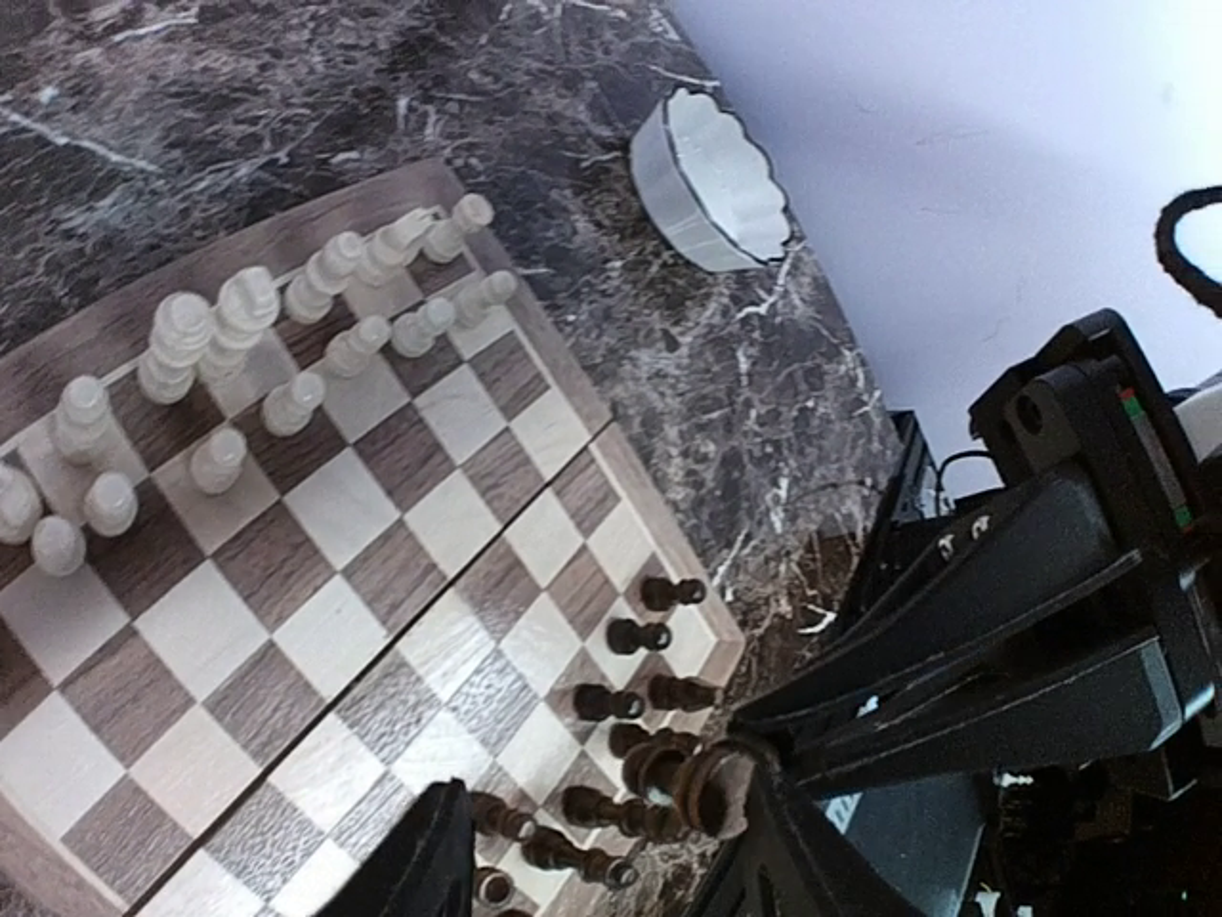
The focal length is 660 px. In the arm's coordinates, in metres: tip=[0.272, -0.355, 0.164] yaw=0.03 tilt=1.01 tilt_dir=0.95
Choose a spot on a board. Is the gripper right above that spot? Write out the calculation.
Board: pixel (329, 639)
Spot straight below the gripper: (325, 733)
Offset right in the picture ≈ 0.000 m
Offset up in the picture ≈ 0.029 m
Picture right, in the arm's axes = (cos(yaw), sin(yaw)) = (cos(0.03), sin(0.03)) = (1.000, 0.030)
Picture up, in the arm's axes = (-sin(yaw), cos(yaw)) = (-0.030, 1.000)
Move = offset right · picture right + offset up · picture up = 0.000 · (1.000, 0.030) + 0.029 · (-0.030, 1.000) = (-0.001, 0.029) m
Target = tip + move = (0.272, -0.355) + (-0.001, 0.029) = (0.271, -0.326) m
Distance to move = √((-0.001)² + 0.029²) = 0.029 m
Lined up (within 0.02 m)? 0.029 ≥ 0.02, so no
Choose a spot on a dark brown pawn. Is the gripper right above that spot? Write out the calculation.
Dark brown pawn: pixel (690, 696)
Spot straight below the gripper: (325, 733)
Offset right in the picture ≈ 0.146 m
Offset up in the picture ≈ 0.010 m
Picture right, in the arm's axes = (cos(yaw), sin(yaw)) = (cos(0.03), sin(0.03)) = (1.000, 0.030)
Picture up, in the arm's axes = (-sin(yaw), cos(yaw)) = (-0.030, 1.000)
Move = offset right · picture right + offset up · picture up = 0.146 · (1.000, 0.030) + 0.010 · (-0.030, 1.000) = (0.146, 0.014) m
Target = tip + move = (0.272, -0.355) + (0.146, 0.014) = (0.418, -0.341) m
Distance to move = √(0.146² + 0.014²) = 0.147 m
Lined up (within 0.02 m)? 0.147 ≥ 0.02, so no
